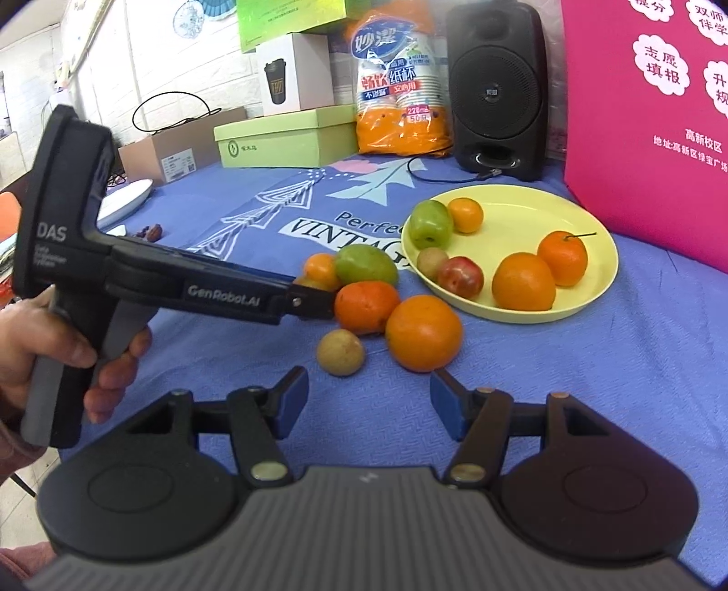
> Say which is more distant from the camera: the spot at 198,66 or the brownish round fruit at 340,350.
spot at 198,66
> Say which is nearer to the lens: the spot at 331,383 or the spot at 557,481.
spot at 557,481
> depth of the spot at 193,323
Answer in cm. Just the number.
25
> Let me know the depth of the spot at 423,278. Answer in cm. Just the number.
23
